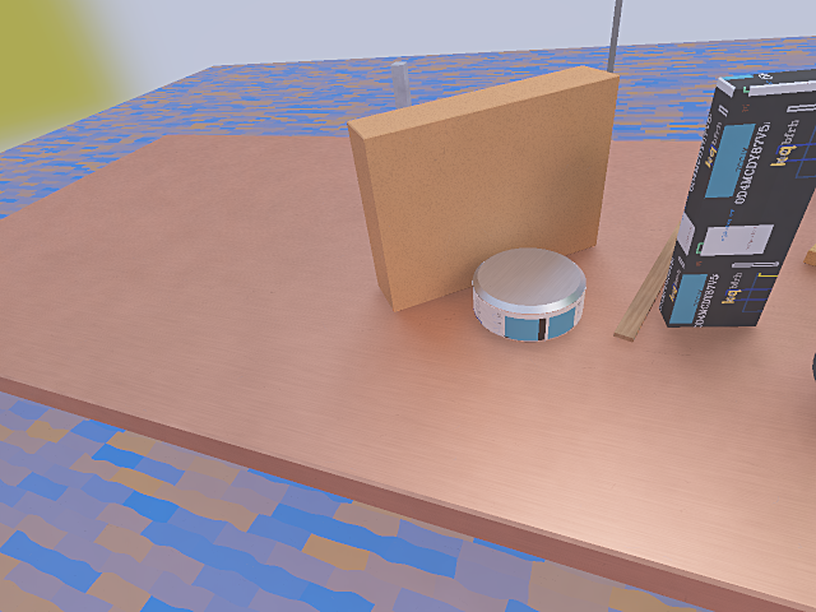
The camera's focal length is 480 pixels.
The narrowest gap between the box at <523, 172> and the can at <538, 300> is 0.3 inches.
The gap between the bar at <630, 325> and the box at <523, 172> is 2.1 inches.
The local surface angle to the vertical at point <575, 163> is 0°.
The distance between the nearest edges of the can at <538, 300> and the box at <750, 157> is 2.2 inches.
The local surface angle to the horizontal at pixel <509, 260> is 0°.
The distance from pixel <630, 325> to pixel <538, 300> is 3.0 inches.
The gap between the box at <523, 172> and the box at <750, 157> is 3.8 inches.
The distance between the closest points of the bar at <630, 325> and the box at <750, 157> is 0.2 inches.
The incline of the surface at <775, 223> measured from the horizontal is 90°.
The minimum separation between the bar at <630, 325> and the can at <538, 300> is 1.0 inches.
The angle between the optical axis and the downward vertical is 52°.
